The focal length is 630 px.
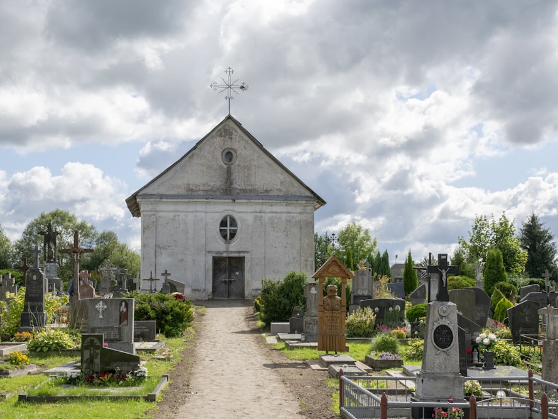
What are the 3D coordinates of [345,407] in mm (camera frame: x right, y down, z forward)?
(1018, 3027, 9686)

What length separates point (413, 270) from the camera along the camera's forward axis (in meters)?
43.0

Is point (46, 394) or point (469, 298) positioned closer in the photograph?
point (46, 394)

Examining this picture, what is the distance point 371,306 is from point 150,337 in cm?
784

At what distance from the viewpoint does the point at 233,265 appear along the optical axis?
119 feet

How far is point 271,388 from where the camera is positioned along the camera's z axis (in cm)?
1201

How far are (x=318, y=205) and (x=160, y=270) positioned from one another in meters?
10.1

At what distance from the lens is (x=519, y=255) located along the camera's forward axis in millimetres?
49507

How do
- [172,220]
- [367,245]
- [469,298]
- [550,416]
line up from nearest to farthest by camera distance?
[550,416], [469,298], [172,220], [367,245]

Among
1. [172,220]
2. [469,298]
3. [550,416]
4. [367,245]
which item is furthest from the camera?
[367,245]

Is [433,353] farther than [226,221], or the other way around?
[226,221]

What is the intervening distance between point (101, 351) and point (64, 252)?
1090cm

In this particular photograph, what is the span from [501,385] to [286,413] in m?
4.56

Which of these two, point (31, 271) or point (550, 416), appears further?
point (31, 271)

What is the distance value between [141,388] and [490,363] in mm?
7333

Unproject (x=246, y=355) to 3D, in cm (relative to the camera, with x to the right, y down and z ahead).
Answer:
(-86, 386, 1665)

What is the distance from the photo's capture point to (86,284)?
30564mm

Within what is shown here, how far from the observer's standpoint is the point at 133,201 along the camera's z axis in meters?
37.4

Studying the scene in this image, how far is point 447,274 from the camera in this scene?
10.2m

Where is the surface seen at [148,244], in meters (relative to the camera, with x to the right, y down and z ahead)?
(-7.34, 1.98, 35.40)

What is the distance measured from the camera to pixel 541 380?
9798 mm

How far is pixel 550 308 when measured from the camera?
41.0ft

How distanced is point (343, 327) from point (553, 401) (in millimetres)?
6878
